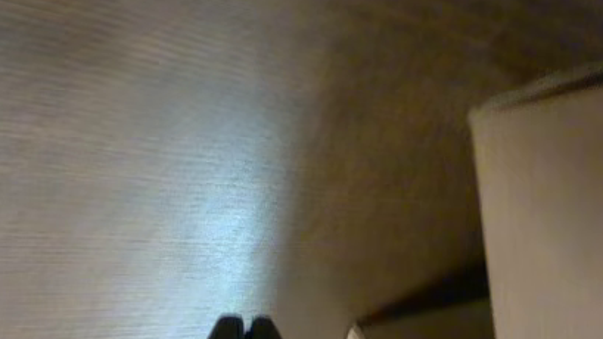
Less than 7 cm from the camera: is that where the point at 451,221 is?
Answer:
No.
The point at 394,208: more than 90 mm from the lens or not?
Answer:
Yes.
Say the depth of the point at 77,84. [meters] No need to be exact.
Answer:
Looks like 0.10 m.
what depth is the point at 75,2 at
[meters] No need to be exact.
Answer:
Looks like 0.09 m.
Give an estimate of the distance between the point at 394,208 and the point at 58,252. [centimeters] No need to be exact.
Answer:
It's about 11 cm.
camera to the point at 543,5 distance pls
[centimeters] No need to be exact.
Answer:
Somewhere near 14 cm.
